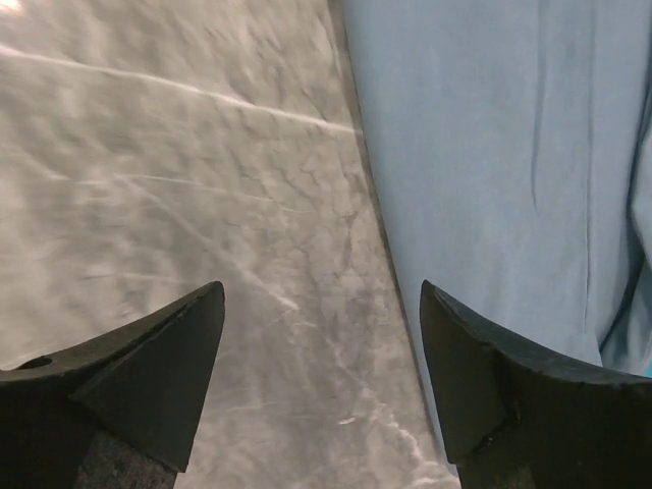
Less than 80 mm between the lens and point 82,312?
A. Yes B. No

B

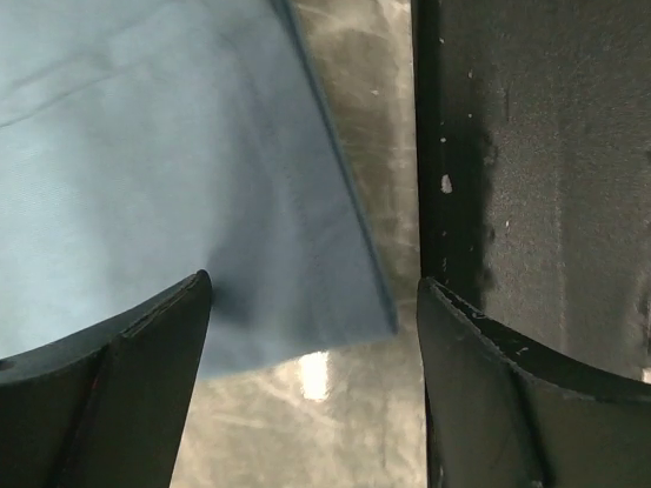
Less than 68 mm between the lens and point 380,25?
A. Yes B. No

B

